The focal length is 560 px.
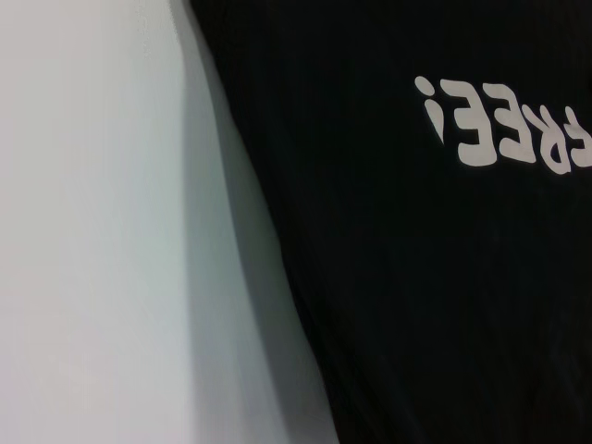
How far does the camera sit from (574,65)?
16.41 inches

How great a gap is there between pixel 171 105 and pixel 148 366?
99 mm

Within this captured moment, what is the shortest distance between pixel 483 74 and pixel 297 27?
0.143m

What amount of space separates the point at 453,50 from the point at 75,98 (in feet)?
0.747

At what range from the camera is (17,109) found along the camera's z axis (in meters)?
0.186

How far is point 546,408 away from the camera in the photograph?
0.895ft

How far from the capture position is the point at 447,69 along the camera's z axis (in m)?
0.325

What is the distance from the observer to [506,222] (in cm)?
30.4

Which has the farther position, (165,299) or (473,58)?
(473,58)

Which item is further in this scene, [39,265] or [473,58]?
[473,58]

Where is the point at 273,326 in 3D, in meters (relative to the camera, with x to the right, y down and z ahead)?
(-0.006, 0.039, 0.217)

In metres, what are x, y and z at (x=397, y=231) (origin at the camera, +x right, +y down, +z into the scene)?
(0.048, 0.003, 0.254)

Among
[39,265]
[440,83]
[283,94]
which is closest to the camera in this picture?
[39,265]

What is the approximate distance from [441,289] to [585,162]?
0.621 ft

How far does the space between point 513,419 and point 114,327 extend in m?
0.184

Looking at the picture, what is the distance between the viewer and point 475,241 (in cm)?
28.3

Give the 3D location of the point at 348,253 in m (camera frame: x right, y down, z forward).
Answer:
(0.024, 0.012, 0.232)

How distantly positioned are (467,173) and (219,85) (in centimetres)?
14.2

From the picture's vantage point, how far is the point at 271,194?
0.740 feet

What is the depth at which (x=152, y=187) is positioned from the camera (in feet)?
0.671

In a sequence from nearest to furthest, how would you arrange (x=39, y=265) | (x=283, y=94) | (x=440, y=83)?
(x=39, y=265) < (x=283, y=94) < (x=440, y=83)

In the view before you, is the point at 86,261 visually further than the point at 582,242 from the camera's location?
No

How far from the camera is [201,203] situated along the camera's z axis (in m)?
0.214
